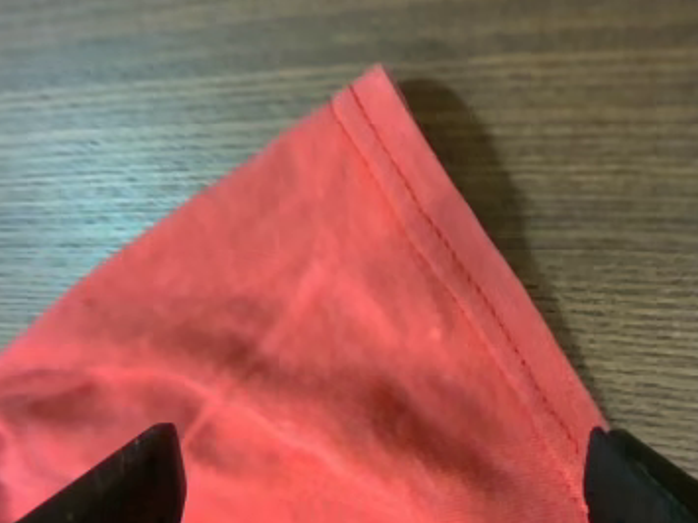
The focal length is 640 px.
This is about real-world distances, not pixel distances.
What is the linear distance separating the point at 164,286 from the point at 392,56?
0.078 metres

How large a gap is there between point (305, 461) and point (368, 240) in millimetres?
53

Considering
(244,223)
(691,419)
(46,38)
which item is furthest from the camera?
(46,38)

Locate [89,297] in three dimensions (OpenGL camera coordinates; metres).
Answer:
(-0.065, -0.009, -0.166)

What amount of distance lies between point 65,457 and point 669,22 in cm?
17.2

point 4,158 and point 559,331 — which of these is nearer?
point 559,331

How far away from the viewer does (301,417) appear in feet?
0.479

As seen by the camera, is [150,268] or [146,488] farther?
[150,268]

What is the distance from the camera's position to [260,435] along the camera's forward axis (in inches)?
5.97

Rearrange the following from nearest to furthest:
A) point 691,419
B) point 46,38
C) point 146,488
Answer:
point 146,488 < point 691,419 < point 46,38

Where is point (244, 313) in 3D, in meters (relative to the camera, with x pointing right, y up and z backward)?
(-0.024, -0.012, -0.153)

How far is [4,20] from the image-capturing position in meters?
0.193

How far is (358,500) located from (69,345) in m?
0.081

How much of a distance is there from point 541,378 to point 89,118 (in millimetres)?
138

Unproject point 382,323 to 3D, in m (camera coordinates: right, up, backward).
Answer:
(0.008, -0.014, -0.142)

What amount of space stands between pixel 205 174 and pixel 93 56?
0.051 meters

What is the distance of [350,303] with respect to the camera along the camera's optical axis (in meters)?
0.144

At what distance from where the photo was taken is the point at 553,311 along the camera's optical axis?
0.451 ft

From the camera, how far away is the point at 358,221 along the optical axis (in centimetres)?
13.9

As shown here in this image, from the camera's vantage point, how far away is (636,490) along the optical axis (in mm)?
77

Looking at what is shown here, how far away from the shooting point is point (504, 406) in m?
0.137

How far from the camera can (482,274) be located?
0.436 ft
